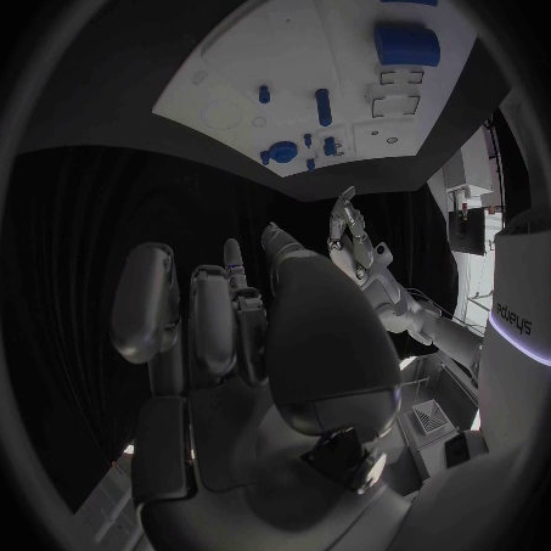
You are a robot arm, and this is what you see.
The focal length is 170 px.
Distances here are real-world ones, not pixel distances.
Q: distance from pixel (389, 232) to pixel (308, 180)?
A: 95.1 centimetres
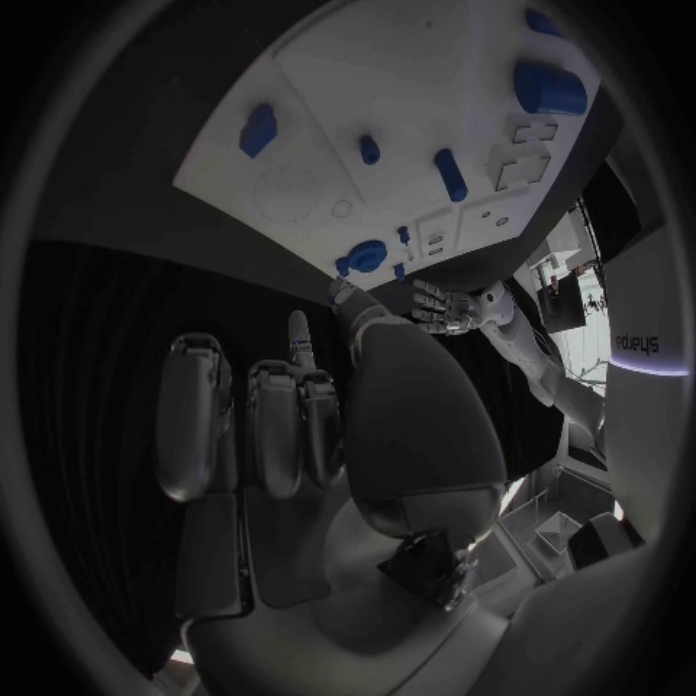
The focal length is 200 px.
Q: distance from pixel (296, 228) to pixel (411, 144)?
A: 14.0 centimetres
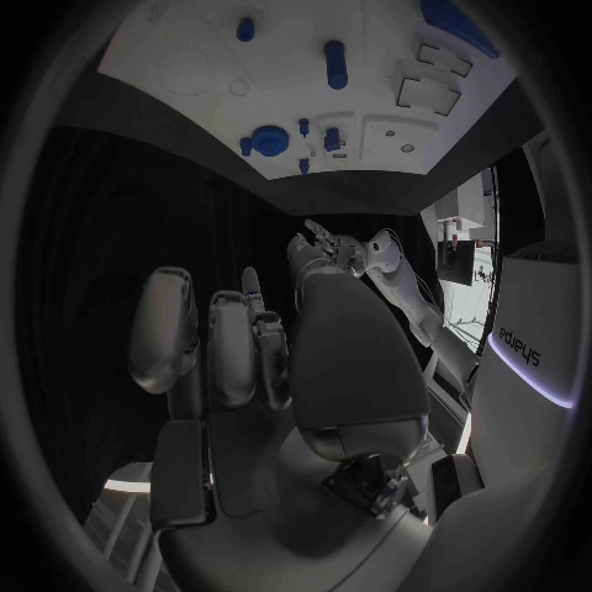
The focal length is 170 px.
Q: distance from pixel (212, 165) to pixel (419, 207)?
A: 64.1 centimetres
